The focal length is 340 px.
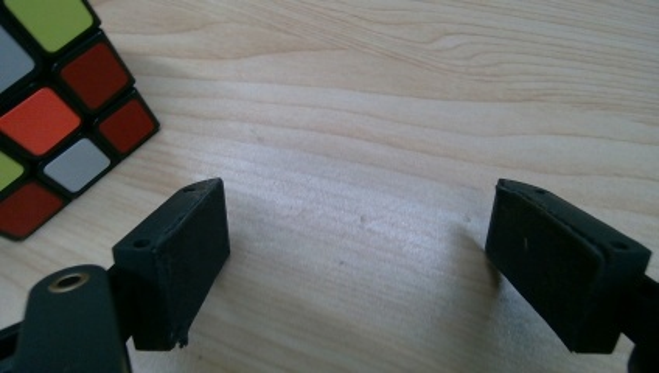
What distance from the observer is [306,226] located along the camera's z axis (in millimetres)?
107

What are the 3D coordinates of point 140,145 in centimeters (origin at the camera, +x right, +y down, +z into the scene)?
(-6.7, -1.5, 12.0)

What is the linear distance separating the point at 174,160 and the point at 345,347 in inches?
3.25

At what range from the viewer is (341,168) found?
117 millimetres

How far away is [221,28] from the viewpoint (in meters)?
0.15

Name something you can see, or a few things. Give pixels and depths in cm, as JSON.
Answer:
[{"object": "cube", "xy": [53, 109], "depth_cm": 8.9}]

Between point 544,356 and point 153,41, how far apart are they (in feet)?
0.60

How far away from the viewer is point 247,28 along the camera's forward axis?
15.0cm

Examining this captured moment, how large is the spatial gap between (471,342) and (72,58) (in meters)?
0.13

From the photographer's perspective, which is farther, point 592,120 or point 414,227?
point 592,120

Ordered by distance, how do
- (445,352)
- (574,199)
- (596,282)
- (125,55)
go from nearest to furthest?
(596,282)
(445,352)
(574,199)
(125,55)

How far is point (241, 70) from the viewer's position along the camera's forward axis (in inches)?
5.42

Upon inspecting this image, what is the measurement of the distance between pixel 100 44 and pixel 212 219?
59mm

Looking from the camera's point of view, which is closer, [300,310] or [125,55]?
[300,310]

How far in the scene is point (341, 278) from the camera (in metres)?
0.10

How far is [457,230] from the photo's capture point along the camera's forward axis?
10.7 cm

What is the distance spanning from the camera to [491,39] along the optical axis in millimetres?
149

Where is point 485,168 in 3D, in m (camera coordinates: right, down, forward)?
(0.055, -0.006, 0.118)
